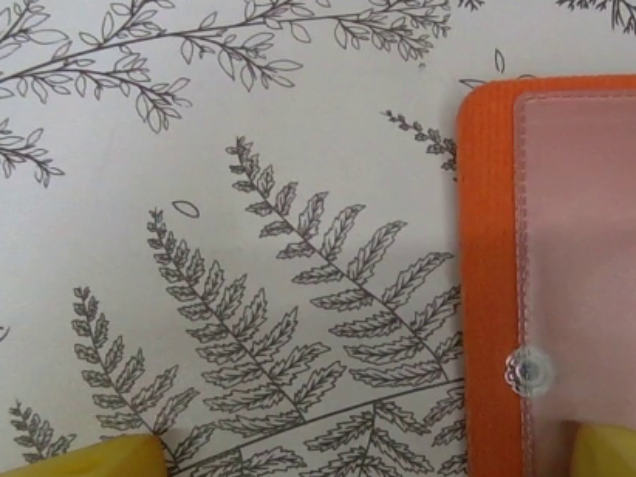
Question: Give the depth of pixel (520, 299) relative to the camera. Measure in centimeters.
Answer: 10.0 centimeters.

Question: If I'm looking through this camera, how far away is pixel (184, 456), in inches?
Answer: 3.9 inches.

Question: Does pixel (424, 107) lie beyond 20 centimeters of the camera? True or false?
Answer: False.

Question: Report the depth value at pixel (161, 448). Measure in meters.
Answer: 0.094 meters.

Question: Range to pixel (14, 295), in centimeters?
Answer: 10.6 centimeters.

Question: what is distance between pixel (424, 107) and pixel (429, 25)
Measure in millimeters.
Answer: 18 millimeters.

